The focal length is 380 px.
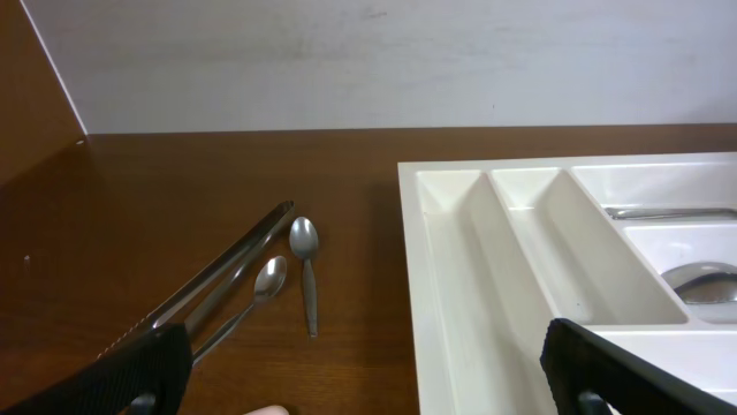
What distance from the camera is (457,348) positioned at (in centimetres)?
28.0

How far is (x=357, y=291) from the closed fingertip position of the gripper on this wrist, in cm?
23.8

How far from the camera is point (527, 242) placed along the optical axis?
37.1 centimetres

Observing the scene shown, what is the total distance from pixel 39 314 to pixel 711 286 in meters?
0.57

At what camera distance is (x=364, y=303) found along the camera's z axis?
317 mm

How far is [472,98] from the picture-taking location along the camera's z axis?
1.897 feet

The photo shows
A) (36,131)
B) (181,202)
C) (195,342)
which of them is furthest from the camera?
(36,131)

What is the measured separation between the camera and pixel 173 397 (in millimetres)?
87

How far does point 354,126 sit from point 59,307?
17.45 inches

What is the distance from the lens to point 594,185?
0.40m

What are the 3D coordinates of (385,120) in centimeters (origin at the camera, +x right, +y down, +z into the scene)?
(2.4, -14.3, 60.9)

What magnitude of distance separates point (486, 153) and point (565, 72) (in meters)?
0.18

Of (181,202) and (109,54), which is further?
(109,54)

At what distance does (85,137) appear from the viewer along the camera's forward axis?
65.9cm

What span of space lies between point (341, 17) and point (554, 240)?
1.347 ft

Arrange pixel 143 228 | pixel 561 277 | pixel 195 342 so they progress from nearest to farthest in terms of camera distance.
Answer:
pixel 195 342, pixel 561 277, pixel 143 228

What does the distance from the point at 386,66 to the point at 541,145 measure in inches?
10.11

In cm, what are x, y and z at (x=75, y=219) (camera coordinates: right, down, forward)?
(-35.6, 1.3, 44.6)

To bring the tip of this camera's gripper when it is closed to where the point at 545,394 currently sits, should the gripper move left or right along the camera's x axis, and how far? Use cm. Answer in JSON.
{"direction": "right", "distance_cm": 11.8}

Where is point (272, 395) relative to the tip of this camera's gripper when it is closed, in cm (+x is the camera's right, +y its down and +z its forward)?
(-6.6, 9.4, 15.9)

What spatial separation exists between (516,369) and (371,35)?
1.541 feet

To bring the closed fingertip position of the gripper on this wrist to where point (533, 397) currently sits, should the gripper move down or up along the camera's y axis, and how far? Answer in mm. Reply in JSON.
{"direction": "down", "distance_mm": 92}

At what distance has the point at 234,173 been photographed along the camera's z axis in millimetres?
521

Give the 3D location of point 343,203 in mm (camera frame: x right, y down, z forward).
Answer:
(-31, -6, 444)

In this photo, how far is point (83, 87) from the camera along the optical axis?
2.036ft

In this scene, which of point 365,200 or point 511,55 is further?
point 511,55

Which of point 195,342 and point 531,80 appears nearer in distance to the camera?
point 195,342
